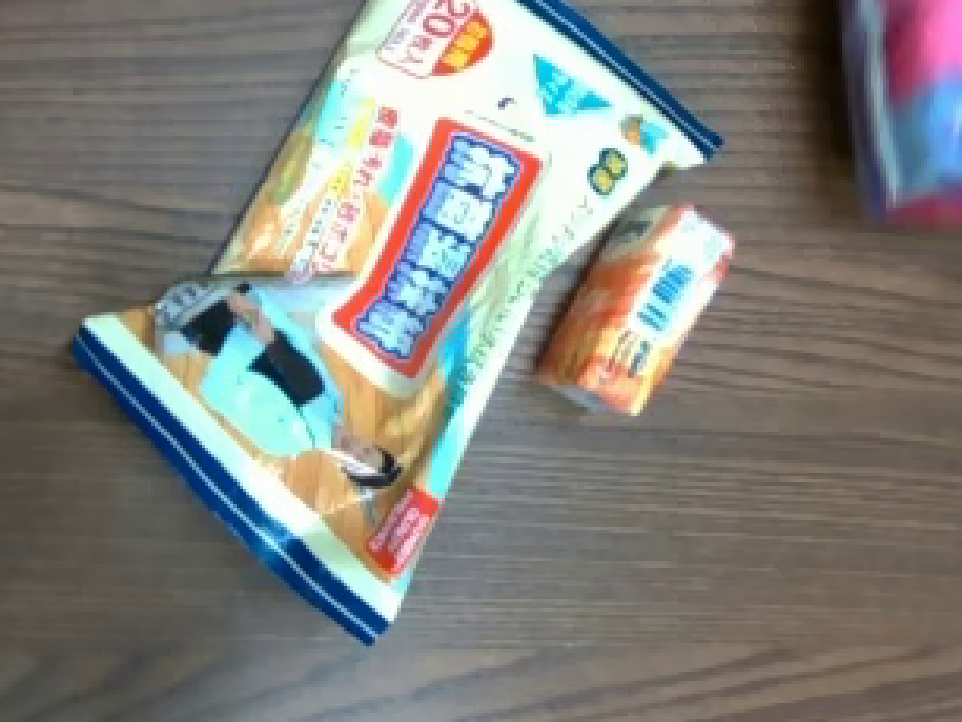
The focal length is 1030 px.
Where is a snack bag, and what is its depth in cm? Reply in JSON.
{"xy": [487, 133], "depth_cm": 35.7}
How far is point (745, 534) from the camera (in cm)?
42.4
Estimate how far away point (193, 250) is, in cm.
36.5
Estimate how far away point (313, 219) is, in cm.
35.4
